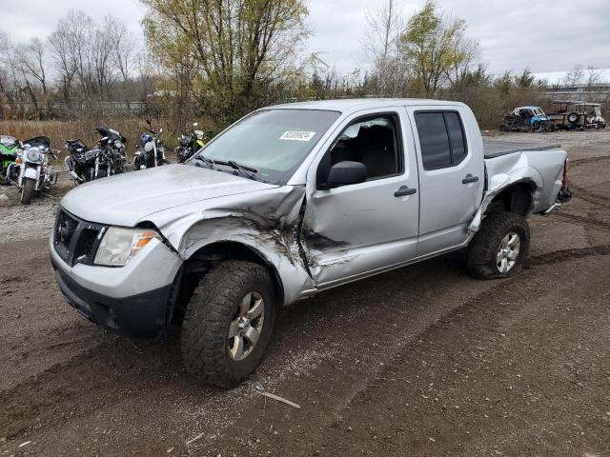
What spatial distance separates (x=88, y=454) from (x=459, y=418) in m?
2.05

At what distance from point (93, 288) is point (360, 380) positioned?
1752mm

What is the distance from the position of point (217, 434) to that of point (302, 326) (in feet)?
4.50

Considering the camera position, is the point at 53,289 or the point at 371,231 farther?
the point at 53,289

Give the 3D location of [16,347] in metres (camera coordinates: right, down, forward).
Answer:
(-2.12, 0.88, 3.33)

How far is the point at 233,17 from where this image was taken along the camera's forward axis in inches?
521

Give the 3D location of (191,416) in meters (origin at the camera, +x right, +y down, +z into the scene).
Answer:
(-0.66, 1.10, 2.64)

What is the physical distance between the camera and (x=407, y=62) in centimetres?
2612

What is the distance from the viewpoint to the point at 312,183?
311cm

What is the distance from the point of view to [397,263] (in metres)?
3.83

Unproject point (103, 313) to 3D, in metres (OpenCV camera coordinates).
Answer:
(-1.16, 0.49, 2.61)

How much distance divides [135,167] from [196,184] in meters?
7.74

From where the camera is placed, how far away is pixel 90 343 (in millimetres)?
3402

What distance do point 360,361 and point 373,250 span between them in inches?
33.6

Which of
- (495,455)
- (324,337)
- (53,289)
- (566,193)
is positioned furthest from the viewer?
(566,193)

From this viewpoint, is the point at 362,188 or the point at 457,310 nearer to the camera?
the point at 362,188

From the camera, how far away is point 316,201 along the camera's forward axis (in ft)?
10.3

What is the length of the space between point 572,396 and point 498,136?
25.6m

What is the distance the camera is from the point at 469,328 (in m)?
3.72

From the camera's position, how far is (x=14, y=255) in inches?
215

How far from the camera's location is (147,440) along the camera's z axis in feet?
8.05

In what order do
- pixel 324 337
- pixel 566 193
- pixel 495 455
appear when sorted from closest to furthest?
pixel 495 455 → pixel 324 337 → pixel 566 193

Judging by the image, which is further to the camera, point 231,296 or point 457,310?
point 457,310
